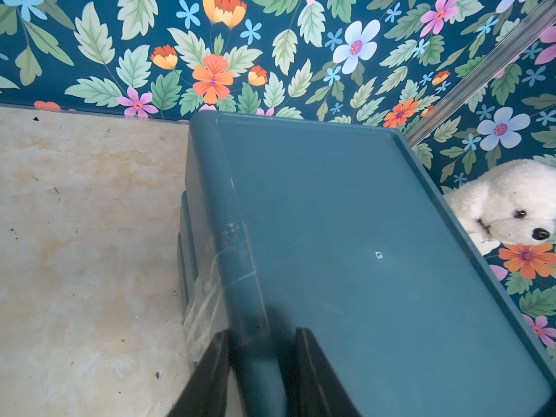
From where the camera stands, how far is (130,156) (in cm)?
34.0

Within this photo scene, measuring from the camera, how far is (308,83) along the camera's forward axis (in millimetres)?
478

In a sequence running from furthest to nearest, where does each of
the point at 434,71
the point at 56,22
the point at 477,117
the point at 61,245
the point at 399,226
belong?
the point at 477,117 → the point at 434,71 → the point at 56,22 → the point at 61,245 → the point at 399,226

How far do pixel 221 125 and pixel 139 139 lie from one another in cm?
29.0

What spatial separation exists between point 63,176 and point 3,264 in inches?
4.47

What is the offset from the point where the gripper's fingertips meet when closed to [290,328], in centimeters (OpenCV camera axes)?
(1.0, -0.5, 0.1)

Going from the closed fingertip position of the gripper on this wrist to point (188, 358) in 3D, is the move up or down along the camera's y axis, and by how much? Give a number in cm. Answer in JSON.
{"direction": "down", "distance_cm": 10.4}

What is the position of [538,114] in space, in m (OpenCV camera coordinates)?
(0.538, -0.182, 0.513)

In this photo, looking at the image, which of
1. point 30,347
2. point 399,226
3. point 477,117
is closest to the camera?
point 399,226

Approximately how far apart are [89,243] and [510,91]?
32.99 inches

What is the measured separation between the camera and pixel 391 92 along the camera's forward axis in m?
0.564

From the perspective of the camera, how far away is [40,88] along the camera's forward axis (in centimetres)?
33.0

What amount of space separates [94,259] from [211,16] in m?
0.348

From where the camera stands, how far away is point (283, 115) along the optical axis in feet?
1.718

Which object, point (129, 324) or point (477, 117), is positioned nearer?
point (129, 324)

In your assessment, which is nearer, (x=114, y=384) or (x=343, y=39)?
(x=114, y=384)

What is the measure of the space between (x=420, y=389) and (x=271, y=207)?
107mm

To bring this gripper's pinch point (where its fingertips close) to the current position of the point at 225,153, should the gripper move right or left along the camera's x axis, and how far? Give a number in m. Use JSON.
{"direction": "left", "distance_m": 0.026}

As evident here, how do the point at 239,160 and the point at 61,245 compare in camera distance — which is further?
the point at 61,245

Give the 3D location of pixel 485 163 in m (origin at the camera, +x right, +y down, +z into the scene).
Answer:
(0.501, -0.101, 0.591)

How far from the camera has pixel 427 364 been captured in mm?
119

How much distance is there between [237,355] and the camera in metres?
0.082

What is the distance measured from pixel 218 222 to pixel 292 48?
410 mm

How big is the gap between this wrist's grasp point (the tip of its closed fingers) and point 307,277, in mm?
34

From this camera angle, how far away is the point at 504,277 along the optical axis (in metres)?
0.562

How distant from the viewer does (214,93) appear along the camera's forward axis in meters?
0.431

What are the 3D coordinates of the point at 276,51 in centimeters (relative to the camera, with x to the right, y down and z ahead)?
(-0.4, -25.7, 40.8)
